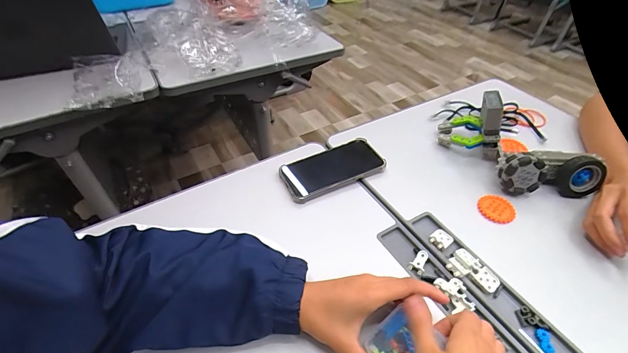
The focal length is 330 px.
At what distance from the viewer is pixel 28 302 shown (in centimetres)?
24.5

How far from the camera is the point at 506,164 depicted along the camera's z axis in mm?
488

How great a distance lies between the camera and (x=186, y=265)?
35.2 centimetres

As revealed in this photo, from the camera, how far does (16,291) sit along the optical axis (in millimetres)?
240

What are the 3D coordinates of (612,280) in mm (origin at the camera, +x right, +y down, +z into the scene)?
(377, 132, 402)

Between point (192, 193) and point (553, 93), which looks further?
point (553, 93)

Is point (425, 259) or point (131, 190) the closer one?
point (425, 259)

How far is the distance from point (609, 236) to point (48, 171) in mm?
1732

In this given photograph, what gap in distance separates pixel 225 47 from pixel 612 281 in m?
0.813

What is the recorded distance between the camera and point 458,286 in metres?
0.385

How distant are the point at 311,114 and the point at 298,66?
90.1cm

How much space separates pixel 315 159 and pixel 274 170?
7.2 centimetres

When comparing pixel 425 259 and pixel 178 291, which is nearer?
pixel 178 291

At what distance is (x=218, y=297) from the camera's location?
32.9 centimetres

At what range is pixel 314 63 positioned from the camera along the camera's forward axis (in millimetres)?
899

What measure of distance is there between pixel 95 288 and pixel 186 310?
0.084 metres

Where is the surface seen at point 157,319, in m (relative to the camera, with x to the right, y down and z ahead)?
(-0.155, 0.141, 0.325)

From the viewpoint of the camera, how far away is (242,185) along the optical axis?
1.767 feet

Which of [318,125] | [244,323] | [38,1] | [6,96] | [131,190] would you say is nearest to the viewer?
[244,323]

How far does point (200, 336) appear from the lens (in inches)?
12.79

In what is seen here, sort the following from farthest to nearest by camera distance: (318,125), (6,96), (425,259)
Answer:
(318,125), (6,96), (425,259)

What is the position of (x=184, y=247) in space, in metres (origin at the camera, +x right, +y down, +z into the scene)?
(-0.149, 0.082, 0.379)

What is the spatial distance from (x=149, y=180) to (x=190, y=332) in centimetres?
109.0
